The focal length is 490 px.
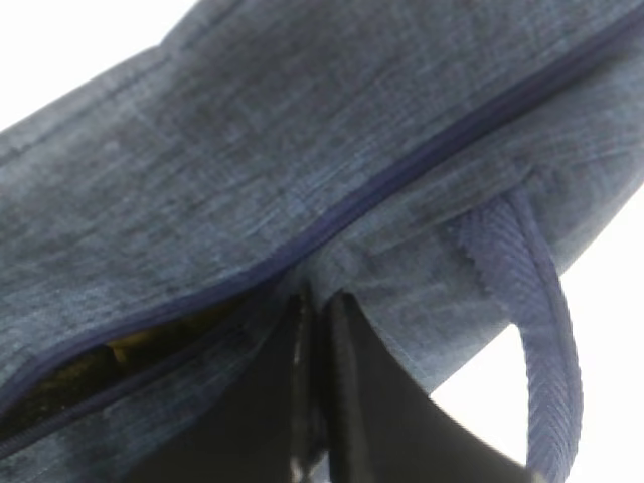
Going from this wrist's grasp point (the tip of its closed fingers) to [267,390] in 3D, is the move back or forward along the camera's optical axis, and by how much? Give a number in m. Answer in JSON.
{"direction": "back", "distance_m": 0.043}

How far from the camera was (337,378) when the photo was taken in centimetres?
8.9

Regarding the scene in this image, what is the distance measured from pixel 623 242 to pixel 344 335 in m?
0.22

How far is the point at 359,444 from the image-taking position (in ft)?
0.21

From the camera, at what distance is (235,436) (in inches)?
2.59

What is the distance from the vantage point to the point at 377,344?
3.64 inches

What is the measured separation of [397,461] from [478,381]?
0.716 ft

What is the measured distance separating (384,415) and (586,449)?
235mm

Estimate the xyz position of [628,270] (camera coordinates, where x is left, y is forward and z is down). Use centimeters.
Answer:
(-15.7, 25.7, 2.4)

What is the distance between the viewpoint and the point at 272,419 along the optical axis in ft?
0.23

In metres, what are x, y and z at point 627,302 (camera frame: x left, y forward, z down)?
(-0.156, 0.256, 0.041)

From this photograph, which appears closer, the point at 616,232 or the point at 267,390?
the point at 267,390

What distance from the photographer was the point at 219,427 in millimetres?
68

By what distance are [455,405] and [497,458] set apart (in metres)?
0.21

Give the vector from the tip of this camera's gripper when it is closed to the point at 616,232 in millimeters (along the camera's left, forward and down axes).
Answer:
(-153, 138, -20)

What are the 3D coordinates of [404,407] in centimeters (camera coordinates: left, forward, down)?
(-1.2, 7.3, 2.7)

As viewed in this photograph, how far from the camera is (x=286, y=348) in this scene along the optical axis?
90mm

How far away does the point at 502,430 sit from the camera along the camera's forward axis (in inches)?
10.09

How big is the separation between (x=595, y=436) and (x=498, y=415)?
0.159ft

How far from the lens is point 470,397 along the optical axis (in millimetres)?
259

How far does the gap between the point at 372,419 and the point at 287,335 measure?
0.03m
